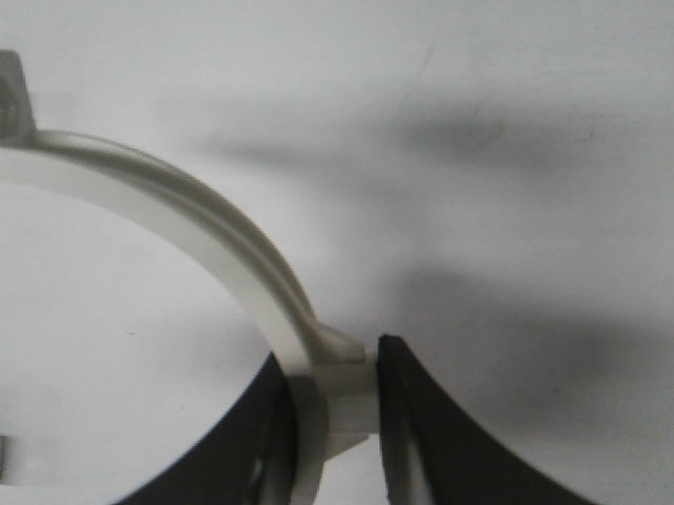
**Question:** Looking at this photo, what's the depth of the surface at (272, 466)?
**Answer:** 6.9 cm

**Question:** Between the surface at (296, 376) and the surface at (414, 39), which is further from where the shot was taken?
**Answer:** the surface at (414, 39)

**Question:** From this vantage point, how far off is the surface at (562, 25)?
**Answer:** 17.7 cm

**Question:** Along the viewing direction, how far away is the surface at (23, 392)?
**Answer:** 20.1 cm

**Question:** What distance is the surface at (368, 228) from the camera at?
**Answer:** 18.8 cm

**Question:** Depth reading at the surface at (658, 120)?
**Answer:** 18.0 cm

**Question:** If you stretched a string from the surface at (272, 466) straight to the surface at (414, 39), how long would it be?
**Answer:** 15.2 cm

